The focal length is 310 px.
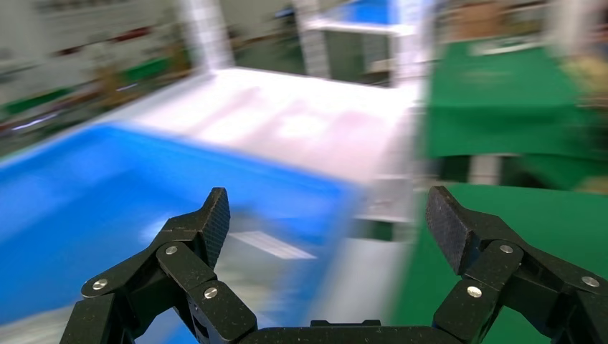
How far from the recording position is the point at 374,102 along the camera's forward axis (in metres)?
0.68

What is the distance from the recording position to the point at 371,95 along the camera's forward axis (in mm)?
702

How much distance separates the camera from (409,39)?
687mm

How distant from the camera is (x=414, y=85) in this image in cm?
70.6

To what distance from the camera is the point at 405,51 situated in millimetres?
698

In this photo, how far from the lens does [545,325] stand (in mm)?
97
